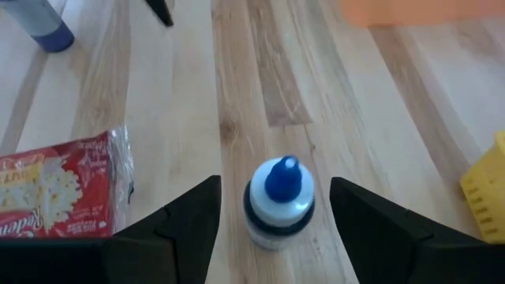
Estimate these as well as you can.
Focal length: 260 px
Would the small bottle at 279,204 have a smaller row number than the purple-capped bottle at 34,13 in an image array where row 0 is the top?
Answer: no
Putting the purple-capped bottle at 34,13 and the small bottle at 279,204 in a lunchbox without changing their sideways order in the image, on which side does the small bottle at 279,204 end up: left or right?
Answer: right
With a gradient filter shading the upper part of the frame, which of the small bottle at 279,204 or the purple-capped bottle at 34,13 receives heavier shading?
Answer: the purple-capped bottle
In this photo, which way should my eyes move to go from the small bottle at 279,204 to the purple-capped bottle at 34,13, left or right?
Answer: left
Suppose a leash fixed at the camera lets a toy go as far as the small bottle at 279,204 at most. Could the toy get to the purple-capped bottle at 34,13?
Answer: no
